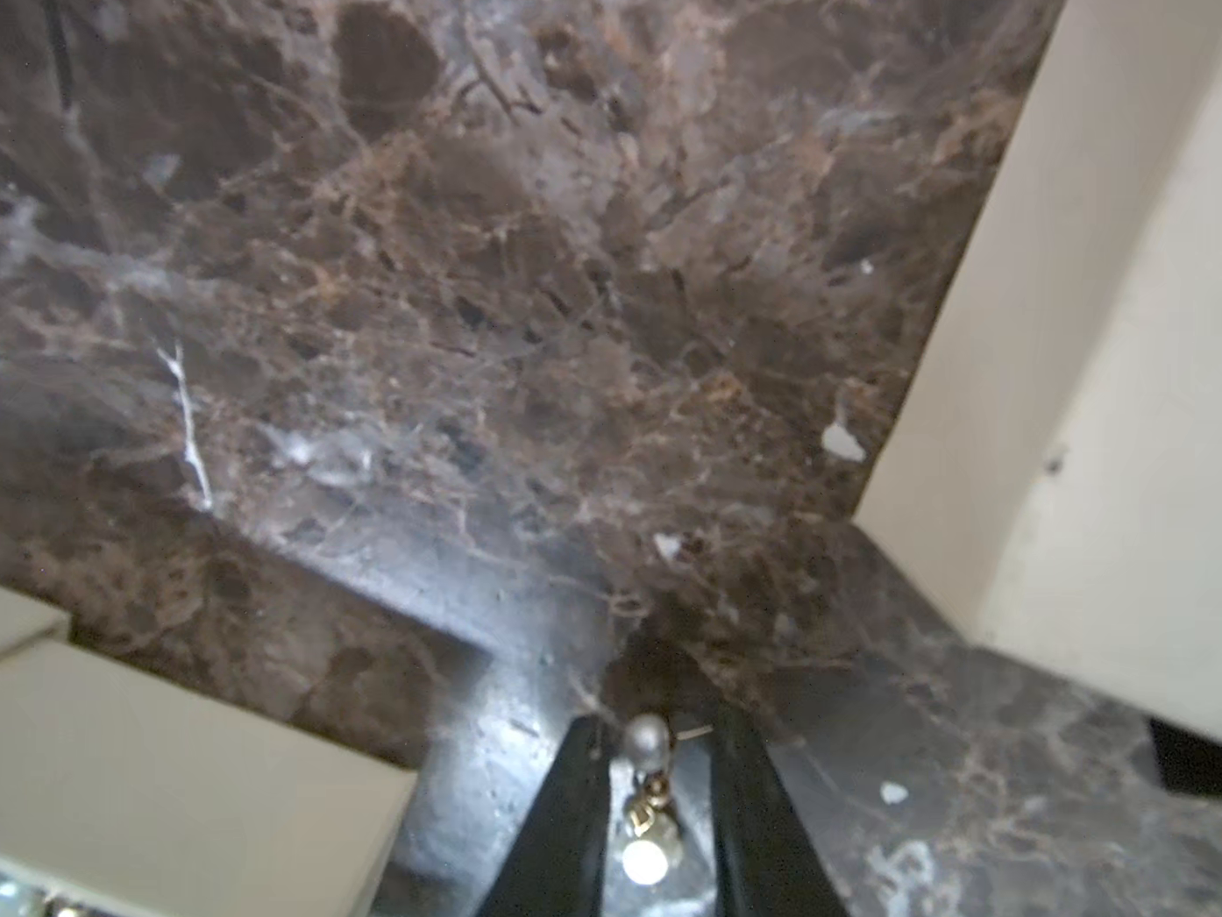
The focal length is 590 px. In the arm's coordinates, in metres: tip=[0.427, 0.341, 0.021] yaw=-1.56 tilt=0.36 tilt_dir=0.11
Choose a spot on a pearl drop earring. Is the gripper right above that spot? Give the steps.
Pearl drop earring: pixel (646, 743)
Spot straight below the gripper: (663, 746)
Error right in the image ≈ -0.002 m
Error up in the image ≈ 0.001 m
Image right, in the arm's axes = (cos(yaw), sin(yaw)) = (cos(-1.56), sin(-1.56)) = (0.011, -1.000)
Image up, in the arm's axes = (-sin(yaw), cos(yaw)) = (1.000, 0.011)
Move = error right × image right + error up × image up = -0.002 × (0.011, -1.000) + 0.001 × (1.000, 0.011) = (0.001, 0.002) m
Goal = tip + move = (0.427, 0.341) + (0.001, 0.002) = (0.428, 0.343) m
Distance to move = √(0.001² + 0.002²) = 0.002 m
Lined up (within 0.02 m)? 0.002 < 0.02, so yes
